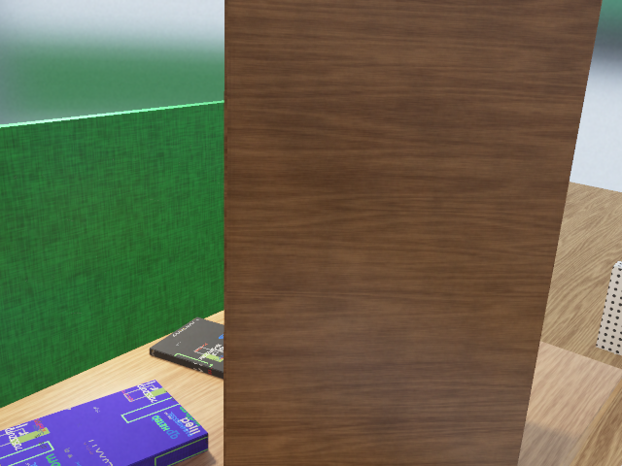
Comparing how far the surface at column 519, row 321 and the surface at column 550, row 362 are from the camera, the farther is the surface at column 550, row 362.
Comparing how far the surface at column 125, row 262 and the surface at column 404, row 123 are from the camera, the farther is the surface at column 125, row 262.
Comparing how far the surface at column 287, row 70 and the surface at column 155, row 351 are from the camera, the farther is the surface at column 155, row 351.
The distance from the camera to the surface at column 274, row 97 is 60 cm.
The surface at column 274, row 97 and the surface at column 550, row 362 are 78 cm apart.
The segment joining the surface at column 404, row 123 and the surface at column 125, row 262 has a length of 94 cm.
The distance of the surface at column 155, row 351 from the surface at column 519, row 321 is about 63 cm.
